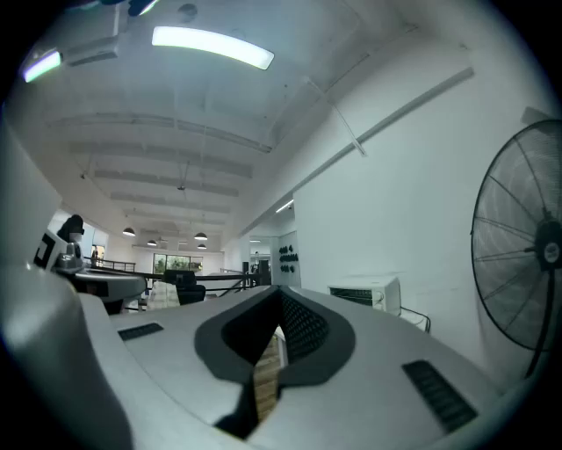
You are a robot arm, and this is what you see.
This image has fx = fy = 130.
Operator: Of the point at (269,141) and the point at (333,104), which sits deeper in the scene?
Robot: point at (269,141)
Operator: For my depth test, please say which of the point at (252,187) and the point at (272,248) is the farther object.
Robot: point at (272,248)
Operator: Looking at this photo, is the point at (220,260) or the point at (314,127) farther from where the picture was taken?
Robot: point at (220,260)
